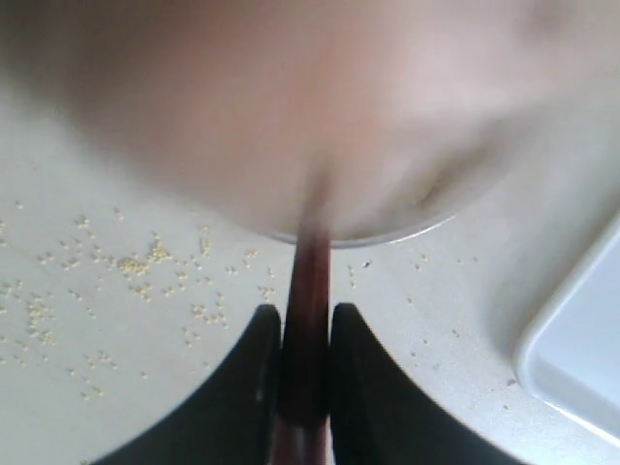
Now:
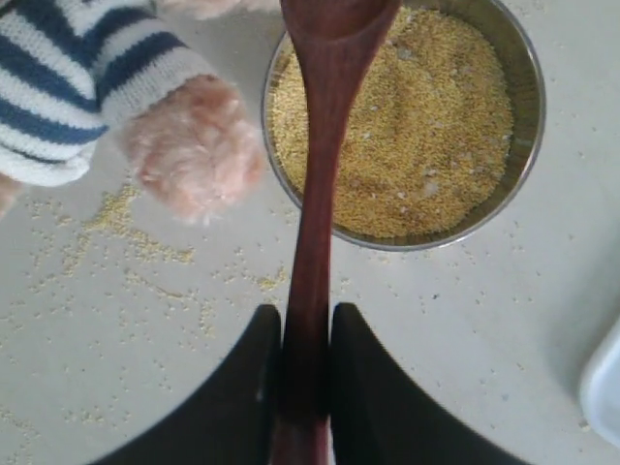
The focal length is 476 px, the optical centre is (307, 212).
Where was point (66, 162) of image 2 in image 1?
out of view
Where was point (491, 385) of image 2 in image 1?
[423, 355]
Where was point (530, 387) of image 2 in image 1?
[463, 353]
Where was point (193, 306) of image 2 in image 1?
[13, 306]
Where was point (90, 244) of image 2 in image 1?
out of view
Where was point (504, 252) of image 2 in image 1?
[453, 204]
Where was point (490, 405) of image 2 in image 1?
[420, 376]
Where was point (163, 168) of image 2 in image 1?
out of view
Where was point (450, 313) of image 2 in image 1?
[384, 282]
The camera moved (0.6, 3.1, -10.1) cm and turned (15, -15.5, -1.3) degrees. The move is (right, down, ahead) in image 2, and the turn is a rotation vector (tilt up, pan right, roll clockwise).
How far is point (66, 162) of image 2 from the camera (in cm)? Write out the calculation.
Same point in image 1: out of view, so can't triangulate
Depth ~ 18.8 cm
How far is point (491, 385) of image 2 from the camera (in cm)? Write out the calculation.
Same point in image 1: (423, 355)
Lens distortion: small
Without the rotation = (423, 355) rotated by (-15, 15.5, 1.3) degrees = (596, 541)
Disparity in y = 541 - 385 = 156 px
Pixels from centre = 541 - 212 = 329 px
Depth = (focal length * move down - pixels from centre * move ahead) / disparity = (476 * 3.1 - 329 * (-10.1)) / 156 = (1475.6 - (-3322.9)) / 156 = 4798.5 / 156 = 30.8 cm
